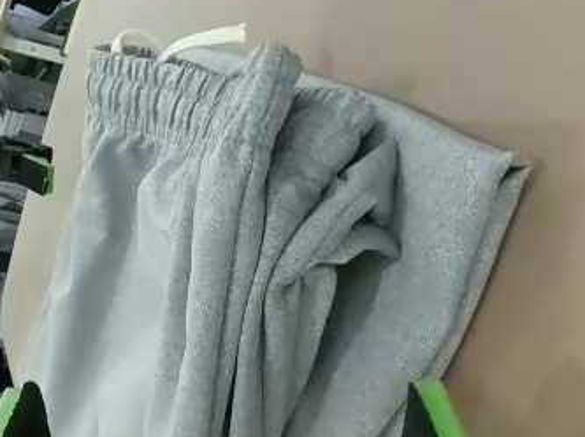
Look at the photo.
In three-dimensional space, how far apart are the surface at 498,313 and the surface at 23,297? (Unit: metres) 0.654m
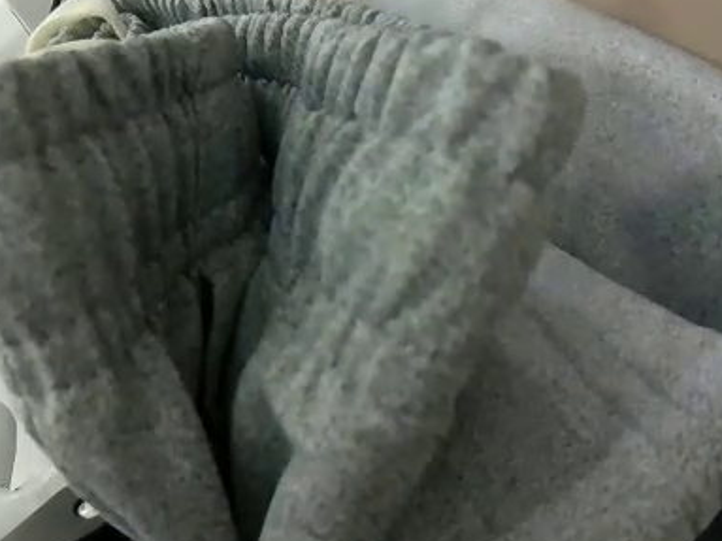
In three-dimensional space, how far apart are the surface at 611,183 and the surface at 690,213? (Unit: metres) 0.027m
